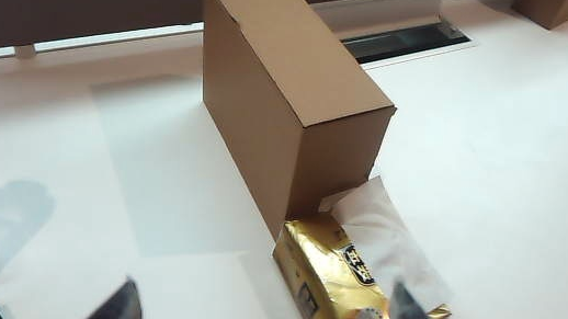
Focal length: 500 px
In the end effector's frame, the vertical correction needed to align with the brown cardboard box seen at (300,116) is 12.1 cm down.
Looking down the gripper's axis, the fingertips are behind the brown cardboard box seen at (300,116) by 27.2 cm.
